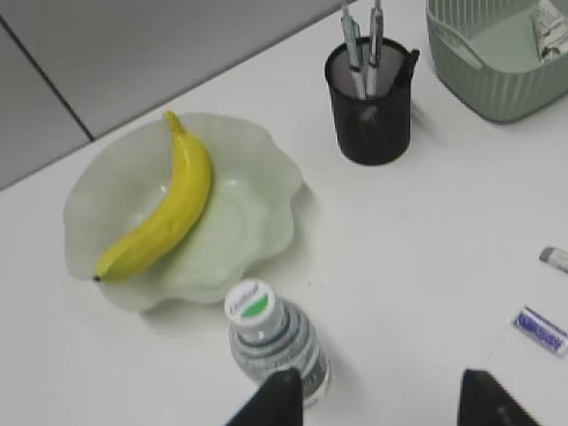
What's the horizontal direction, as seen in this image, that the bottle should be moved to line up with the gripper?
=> right
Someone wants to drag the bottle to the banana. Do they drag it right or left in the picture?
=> left
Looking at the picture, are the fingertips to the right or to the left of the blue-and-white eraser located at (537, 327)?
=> left
